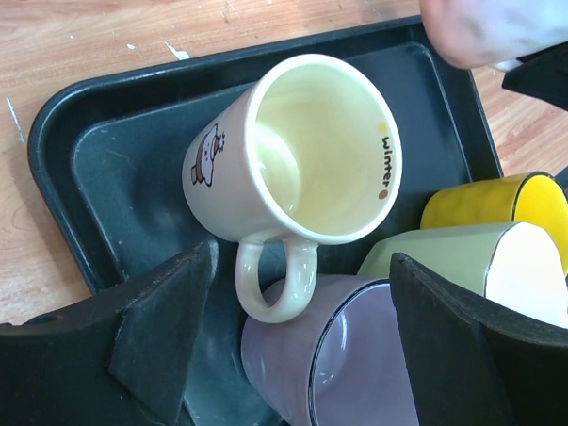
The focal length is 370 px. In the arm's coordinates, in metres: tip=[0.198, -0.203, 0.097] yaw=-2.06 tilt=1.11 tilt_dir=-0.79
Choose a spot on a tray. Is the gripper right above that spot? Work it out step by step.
Tray: at (109, 140)
Going straight down, the gripper lands at: (288, 256)
Gap right in the picture: about -0.070 m
Gap up in the picture: about 0.059 m
Picture right, in the arm's axes = (cos(yaw), sin(yaw)) = (cos(-2.06), sin(-2.06)) = (-0.470, -0.883)
Picture up, in the arm's axes = (-sin(yaw), cos(yaw)) = (0.883, -0.470)
Move = gap right * picture right + gap up * picture up = -0.070 * (-0.470, -0.883) + 0.059 * (0.883, -0.470) = (0.085, 0.034) m
New position = tip + move = (0.198, -0.203) + (0.085, 0.034) = (0.283, -0.169) m
Length of the move = sqrt(0.085^2 + 0.034^2) = 0.092 m
Lined up (within 0.02 m)? 0.092 >= 0.02, so no
